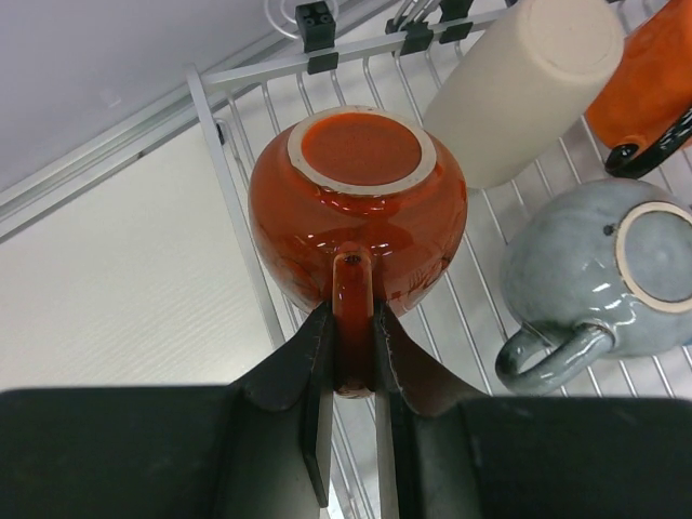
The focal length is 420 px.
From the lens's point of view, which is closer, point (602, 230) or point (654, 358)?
point (602, 230)

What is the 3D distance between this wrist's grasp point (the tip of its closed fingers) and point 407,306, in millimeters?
19

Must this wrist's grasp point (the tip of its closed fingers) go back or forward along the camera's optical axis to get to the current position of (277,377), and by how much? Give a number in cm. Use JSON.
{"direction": "back", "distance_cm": 6.6}

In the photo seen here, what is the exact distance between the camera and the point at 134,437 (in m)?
0.032

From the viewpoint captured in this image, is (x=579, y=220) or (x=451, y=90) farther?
(x=451, y=90)

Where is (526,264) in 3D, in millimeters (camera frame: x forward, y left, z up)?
(224, -93, -2)

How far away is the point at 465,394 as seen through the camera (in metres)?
0.077

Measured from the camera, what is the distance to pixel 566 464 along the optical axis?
30 mm

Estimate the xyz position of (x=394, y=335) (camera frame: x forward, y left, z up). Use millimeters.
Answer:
(109, -11, -19)

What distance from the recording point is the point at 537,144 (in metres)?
0.222

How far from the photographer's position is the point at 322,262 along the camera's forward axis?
0.136 m

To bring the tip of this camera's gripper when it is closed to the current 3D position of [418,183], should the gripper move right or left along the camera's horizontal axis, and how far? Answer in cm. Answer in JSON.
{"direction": "right", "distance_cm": 2.1}

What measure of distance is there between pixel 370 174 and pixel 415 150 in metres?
0.021

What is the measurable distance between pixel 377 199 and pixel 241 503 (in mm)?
107

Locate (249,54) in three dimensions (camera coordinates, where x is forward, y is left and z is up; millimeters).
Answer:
(345, 84, 169)

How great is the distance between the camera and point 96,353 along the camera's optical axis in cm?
28.3

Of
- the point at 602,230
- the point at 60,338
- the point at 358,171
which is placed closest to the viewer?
the point at 358,171

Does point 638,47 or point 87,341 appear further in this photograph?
point 87,341

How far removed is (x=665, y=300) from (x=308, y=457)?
19.6 centimetres

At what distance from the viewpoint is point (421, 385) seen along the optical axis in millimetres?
78

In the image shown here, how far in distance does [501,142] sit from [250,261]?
0.481 feet

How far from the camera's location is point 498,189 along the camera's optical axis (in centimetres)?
33.1

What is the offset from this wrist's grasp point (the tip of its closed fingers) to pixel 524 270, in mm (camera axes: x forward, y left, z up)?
(75, -91, 13)

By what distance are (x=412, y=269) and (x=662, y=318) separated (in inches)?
5.30

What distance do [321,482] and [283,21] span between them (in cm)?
28.3

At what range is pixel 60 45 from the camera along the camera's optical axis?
25.2 centimetres

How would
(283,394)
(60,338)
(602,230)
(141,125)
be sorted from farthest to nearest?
1. (141,125)
2. (60,338)
3. (602,230)
4. (283,394)
